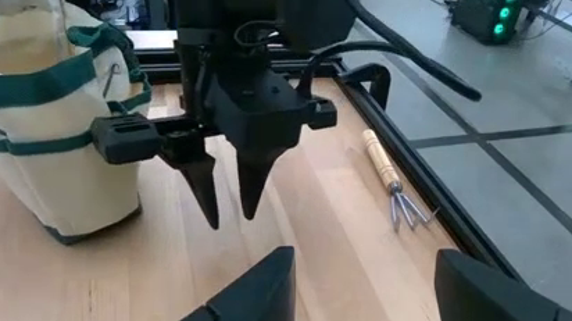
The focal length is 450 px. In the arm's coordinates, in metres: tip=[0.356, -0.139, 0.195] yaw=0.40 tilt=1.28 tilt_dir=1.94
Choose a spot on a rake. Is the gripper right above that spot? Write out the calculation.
Rake: at (392, 182)
Where the gripper would land: below the picture
Gap right in the picture: about 0.077 m
Gap up in the picture: about 0.311 m
Picture right, in the arm's axes = (cos(yaw), sin(yaw)) = (cos(0.40), sin(0.40)) = (0.921, 0.389)
Picture up, in the arm's axes = (-sin(yaw), cos(yaw)) = (-0.389, 0.921)
Move = gap right * picture right + gap up * picture up = 0.077 * (0.921, 0.389) + 0.311 * (-0.389, 0.921) = (-0.050, 0.316) m
Target = tip + move = (0.356, -0.139) + (-0.050, 0.316) = (0.306, 0.177) m
Distance to move = sqrt((-0.050)^2 + 0.316^2) = 0.320 m
Lined up (within 0.02 m)? 0.320 >= 0.02, so no
